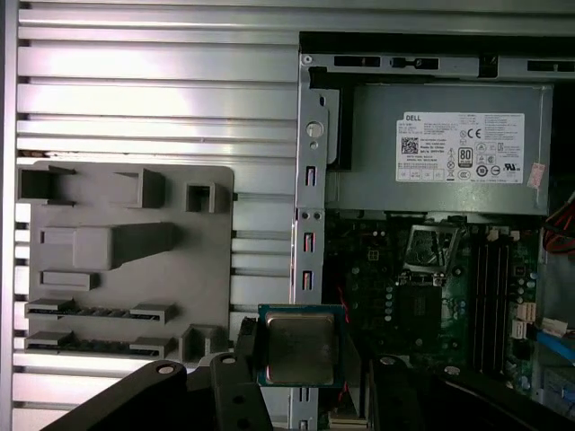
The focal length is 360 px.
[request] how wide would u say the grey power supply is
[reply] 3.0 in
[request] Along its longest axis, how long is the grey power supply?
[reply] 4.7 in
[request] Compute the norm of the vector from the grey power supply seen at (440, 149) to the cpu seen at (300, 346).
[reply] 5.7 in
